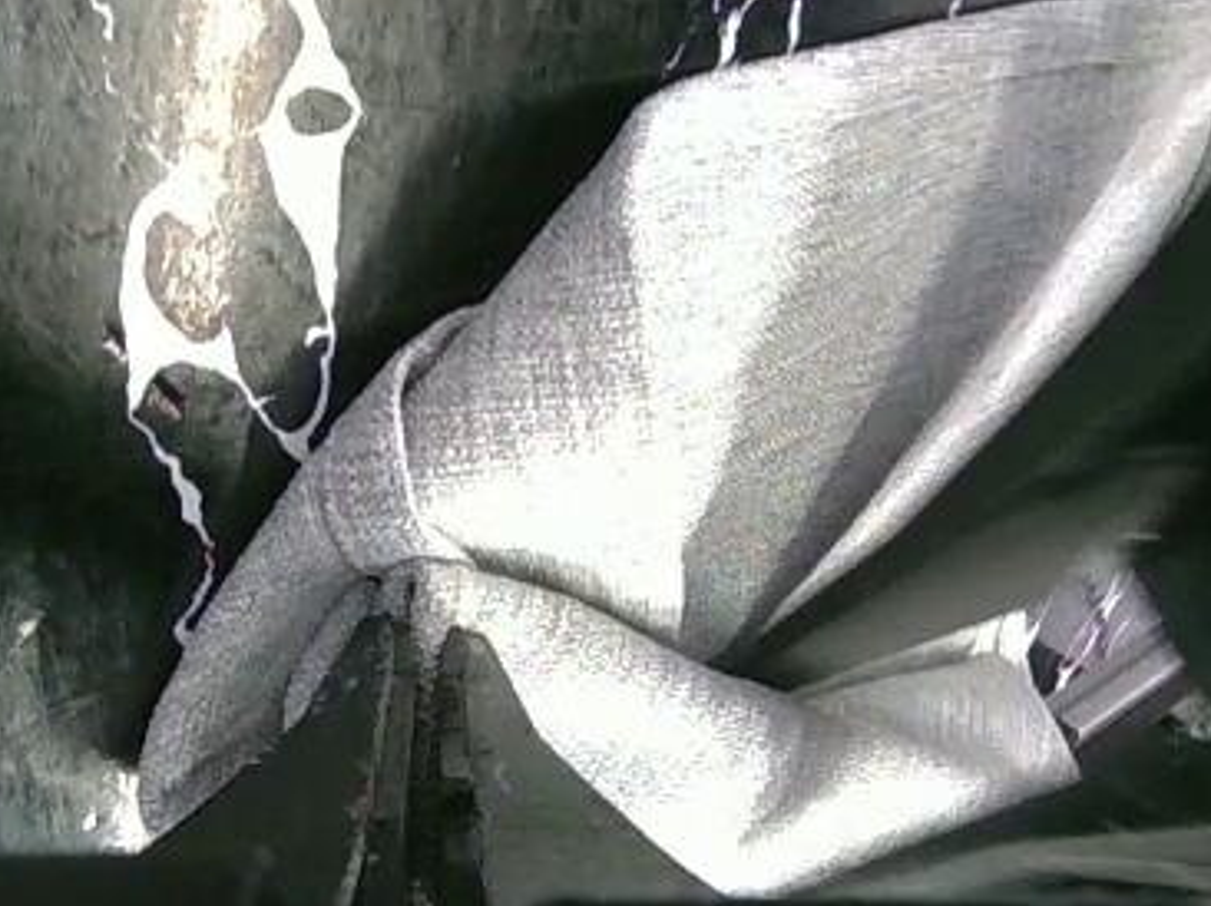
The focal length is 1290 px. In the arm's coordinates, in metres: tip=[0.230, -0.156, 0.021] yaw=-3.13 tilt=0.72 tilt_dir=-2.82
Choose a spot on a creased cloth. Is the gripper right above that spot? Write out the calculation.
Creased cloth: pixel (832, 256)
Where the gripper would land: (366, 581)
Error right in the picture ≈ 0.083 m
Error up in the picture ≈ 0.017 m
Picture right, in the arm's axes = (cos(yaw), sin(yaw)) = (cos(-3.13), sin(-3.13)) = (-1.000, -0.012)
Picture up, in the arm's axes = (-sin(yaw), cos(yaw)) = (0.012, -1.000)
Move = error right * picture right + error up * picture up = 0.083 * (-1.000, -0.012) + 0.017 * (0.012, -1.000) = (-0.083, -0.018) m
Target = tip + move = (0.230, -0.156) + (-0.083, -0.018) = (0.147, -0.174) m
Distance to move = sqrt((-0.083)^2 + (-0.018)^2) = 0.085 m
Lined up (within 0.02 m)? 0.085 >= 0.02, so no
